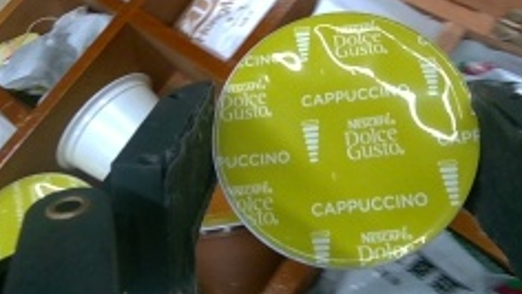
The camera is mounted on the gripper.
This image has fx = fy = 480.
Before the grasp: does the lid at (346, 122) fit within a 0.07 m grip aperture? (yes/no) yes
